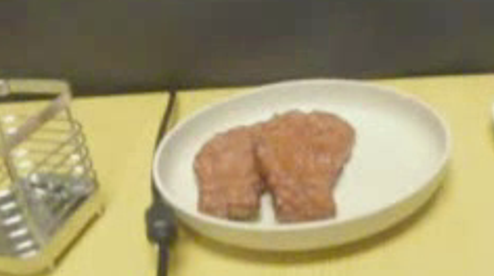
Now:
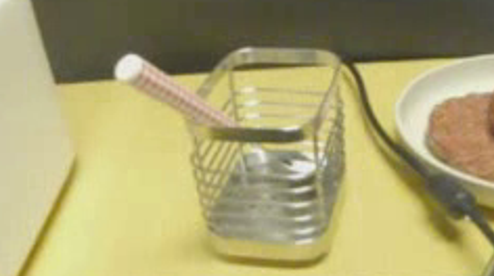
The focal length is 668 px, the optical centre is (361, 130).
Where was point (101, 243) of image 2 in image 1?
out of view
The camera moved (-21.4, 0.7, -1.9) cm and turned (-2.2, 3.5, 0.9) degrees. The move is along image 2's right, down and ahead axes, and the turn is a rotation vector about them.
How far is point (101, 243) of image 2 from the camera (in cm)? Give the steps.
Match in image 1: out of view, so can't triangulate
Estimated depth: about 43.3 cm
